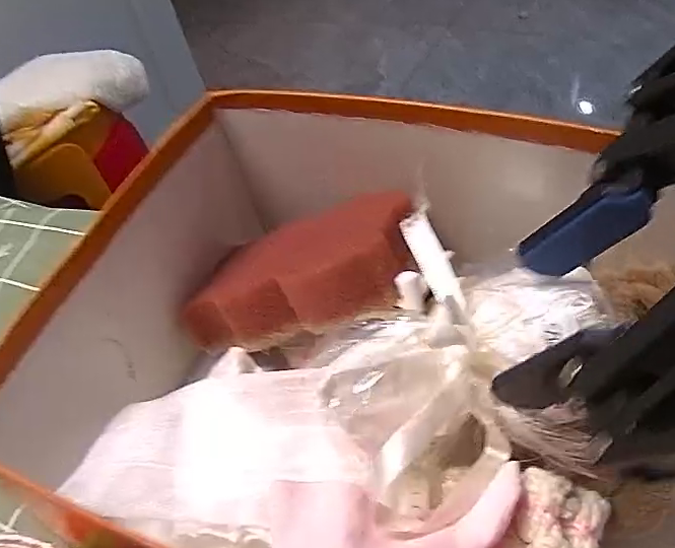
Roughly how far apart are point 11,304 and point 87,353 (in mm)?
195

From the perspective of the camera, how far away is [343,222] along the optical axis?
35.3 centimetres

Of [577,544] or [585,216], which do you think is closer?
[585,216]

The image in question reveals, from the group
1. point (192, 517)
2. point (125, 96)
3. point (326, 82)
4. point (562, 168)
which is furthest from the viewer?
point (326, 82)

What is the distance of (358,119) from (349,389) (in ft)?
0.48

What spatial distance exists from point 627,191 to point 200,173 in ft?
0.77

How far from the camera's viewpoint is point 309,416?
0.930ft

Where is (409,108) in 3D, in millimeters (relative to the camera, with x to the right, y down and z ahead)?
(30, -73, 324)

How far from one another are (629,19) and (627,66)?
254 millimetres

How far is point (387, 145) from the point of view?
347 mm

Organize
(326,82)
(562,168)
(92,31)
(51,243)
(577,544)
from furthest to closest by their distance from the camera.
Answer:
(326,82) > (92,31) > (51,243) > (562,168) > (577,544)

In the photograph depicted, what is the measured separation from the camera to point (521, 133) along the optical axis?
306mm

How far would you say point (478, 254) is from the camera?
1.192 ft

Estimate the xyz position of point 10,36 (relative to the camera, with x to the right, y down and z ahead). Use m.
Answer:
(-0.577, -0.444, 1.219)

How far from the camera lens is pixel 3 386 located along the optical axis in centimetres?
28.6

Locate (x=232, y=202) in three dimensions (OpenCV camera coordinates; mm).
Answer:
(-56, -39, 407)

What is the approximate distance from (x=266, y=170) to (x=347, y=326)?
0.375 feet

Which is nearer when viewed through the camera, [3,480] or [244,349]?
[3,480]

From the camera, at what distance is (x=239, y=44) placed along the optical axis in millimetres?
2266

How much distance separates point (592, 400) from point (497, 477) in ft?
0.29

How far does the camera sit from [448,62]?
1921 mm

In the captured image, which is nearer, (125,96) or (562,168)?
(562,168)

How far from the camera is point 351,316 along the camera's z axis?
0.32 meters
